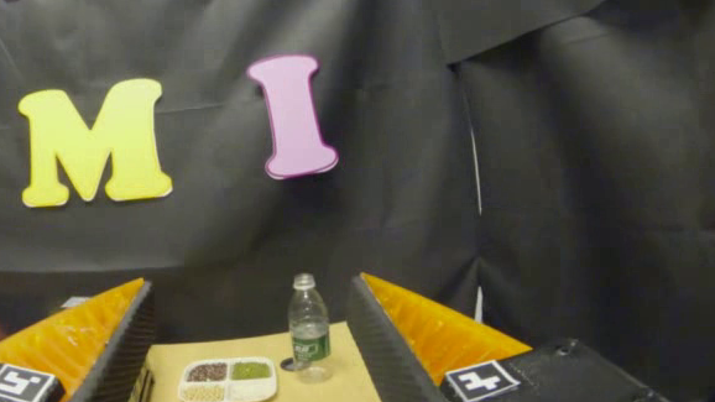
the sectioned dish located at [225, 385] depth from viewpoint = 0.57 metres.
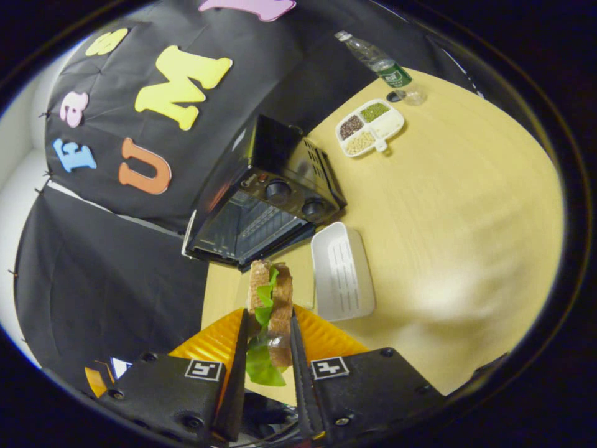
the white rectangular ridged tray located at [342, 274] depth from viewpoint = 0.29 metres.
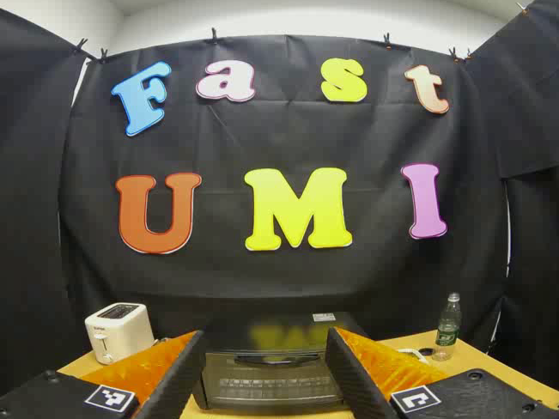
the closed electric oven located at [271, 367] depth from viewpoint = 0.38 metres.
